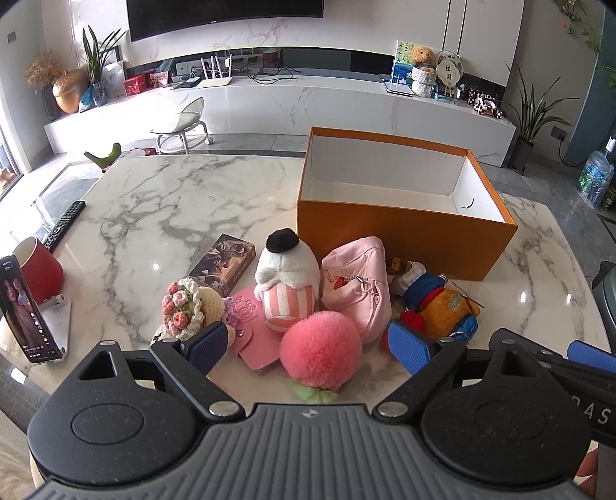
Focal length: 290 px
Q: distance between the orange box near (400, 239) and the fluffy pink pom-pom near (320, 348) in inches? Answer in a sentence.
They're about 6.9 in apart.

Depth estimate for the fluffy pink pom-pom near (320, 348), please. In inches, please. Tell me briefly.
Maybe 9.7 in.

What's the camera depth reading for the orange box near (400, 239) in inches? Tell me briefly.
Looks like 13.5 in.

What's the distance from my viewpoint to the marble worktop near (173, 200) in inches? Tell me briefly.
19.6 in, roughly.

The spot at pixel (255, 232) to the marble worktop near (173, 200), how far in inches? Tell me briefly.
Looks like 7.7 in.

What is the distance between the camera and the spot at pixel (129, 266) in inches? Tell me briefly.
Around 15.5 in.

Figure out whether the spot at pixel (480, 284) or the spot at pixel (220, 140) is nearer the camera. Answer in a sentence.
That would be the spot at pixel (480, 284).

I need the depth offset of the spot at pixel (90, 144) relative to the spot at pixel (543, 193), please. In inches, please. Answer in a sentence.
It's 8.4 in deeper.

